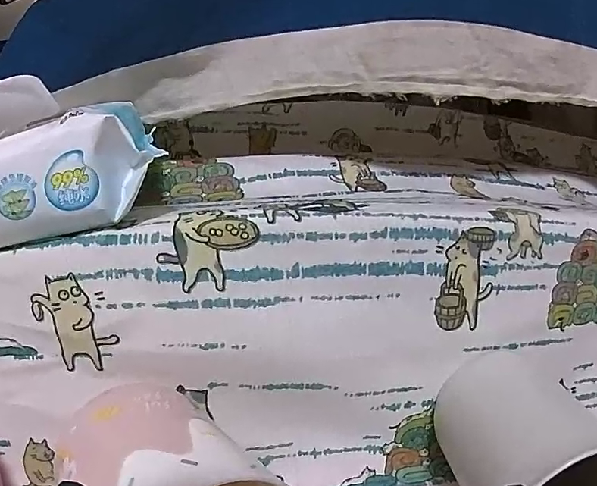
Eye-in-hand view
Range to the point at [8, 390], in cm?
Depth: 20.3 cm.

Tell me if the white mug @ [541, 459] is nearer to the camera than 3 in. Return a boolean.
False

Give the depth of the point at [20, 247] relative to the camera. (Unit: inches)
Maybe 7.6 in.

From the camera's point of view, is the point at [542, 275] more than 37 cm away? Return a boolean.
False

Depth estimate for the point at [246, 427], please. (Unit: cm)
I'd estimate 23.5 cm.

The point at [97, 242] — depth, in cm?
The camera is 20.1 cm from the point at [97, 242].

